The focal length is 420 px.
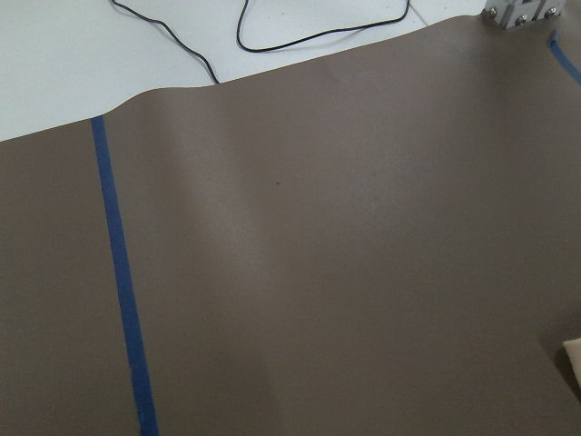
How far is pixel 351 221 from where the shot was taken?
29.6 cm

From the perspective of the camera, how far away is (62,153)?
33.3 cm

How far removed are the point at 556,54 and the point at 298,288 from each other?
320 millimetres

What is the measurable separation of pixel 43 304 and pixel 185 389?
111 mm

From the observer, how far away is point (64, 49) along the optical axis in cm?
55.6

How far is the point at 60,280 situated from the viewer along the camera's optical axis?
279mm

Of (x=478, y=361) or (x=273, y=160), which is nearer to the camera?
(x=478, y=361)

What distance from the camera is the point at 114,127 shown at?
345mm

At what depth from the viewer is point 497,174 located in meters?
0.312

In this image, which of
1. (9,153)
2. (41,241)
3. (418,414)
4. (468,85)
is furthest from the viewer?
(468,85)

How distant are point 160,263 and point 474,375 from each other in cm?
20.6

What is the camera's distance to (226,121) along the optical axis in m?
0.346

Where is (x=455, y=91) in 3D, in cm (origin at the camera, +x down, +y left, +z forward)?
(-10.9, -13.9, 35.7)

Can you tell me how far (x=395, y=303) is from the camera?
26.4 centimetres

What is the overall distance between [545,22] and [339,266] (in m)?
0.323

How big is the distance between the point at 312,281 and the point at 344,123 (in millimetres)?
139

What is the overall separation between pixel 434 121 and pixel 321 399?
23.0cm

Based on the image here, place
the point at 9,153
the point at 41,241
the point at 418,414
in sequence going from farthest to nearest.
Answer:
the point at 9,153
the point at 41,241
the point at 418,414

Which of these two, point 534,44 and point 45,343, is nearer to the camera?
point 45,343

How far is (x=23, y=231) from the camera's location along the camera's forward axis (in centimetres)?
29.8

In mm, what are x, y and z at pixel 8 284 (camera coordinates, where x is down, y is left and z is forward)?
(43, 187, 279)

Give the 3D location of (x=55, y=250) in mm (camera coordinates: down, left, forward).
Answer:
(20, 162, 291)

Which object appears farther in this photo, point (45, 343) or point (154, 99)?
point (154, 99)
